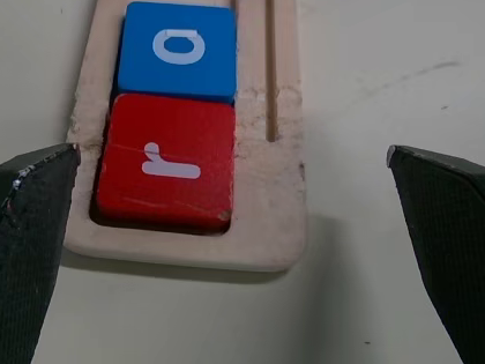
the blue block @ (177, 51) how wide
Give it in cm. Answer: 3.1
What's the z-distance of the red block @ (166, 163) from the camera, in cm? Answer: 10.7
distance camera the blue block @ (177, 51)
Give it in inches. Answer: 4.8
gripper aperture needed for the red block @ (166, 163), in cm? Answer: 3.0
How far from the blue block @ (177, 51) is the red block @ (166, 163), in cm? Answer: 3.3
